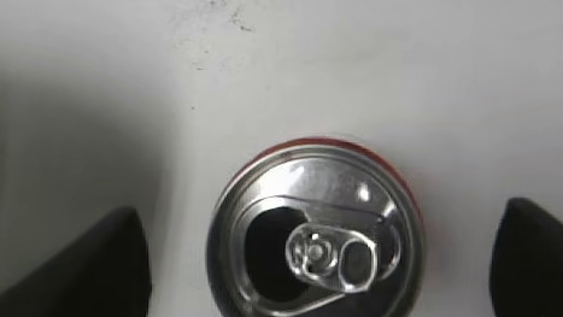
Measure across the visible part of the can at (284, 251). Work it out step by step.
Physical size ≈ 5.3 cm
Endpoints: (206, 251), (423, 251)
Size in the image = 423 − 206 = 217 px
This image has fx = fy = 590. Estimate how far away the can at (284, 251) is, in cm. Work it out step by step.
Depth = focal length × physical size / size in the image = 590 × 5.3 / 217 = 14.4 cm
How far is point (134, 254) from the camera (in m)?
0.113
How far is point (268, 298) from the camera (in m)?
0.144
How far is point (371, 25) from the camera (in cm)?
28.1
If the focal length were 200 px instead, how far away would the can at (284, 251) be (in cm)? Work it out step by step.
Depth = focal length × physical size / size in the image = 200 × 5.3 / 217 = 4.9 cm
